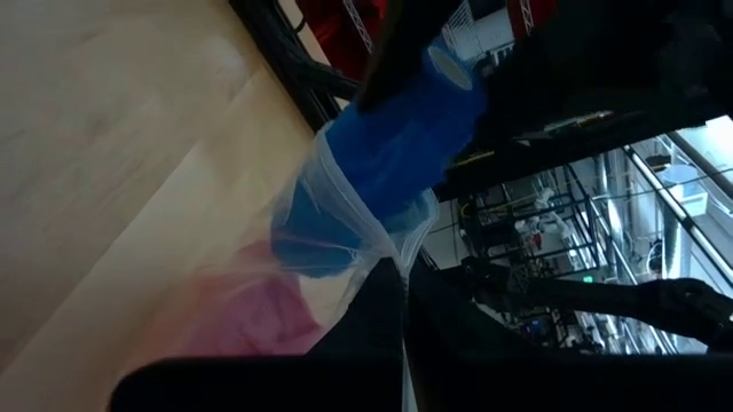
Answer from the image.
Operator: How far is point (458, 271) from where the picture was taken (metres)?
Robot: 0.676
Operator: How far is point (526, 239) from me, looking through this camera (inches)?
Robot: 187.8
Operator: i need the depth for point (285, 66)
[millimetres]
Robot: 419
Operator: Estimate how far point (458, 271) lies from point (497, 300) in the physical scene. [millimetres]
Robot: 82
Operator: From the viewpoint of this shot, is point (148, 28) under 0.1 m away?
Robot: no
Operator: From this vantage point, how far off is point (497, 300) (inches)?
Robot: 25.6
